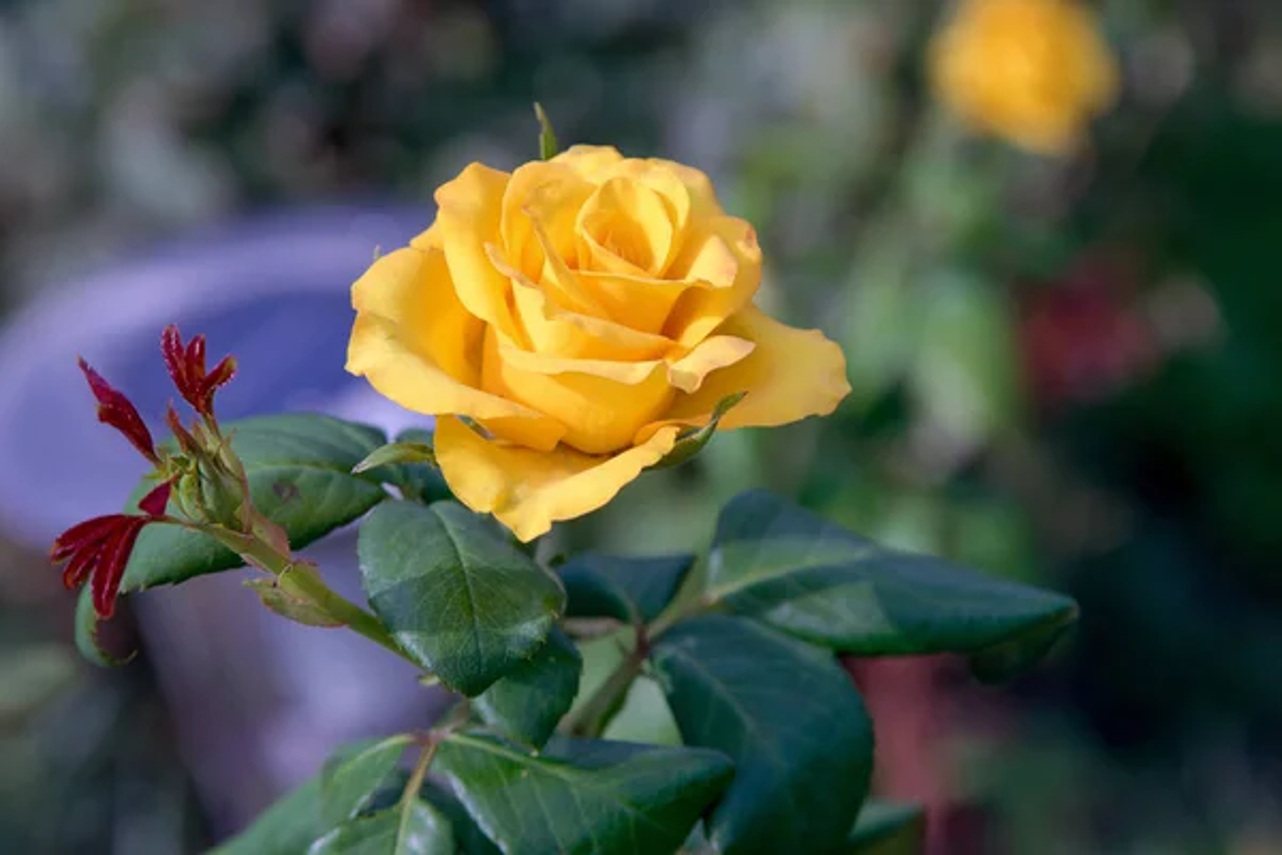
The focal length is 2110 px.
Give the 3D distance separating the outer petal at column 537, row 477 and the green leaf at column 872, row 591. Give it in m. Answer: 0.086
the depth at the outer petal at column 537, row 477 (m)? Answer: 0.377
please estimate depth for the green leaf at column 872, row 591
Give it in m. Answer: 0.427
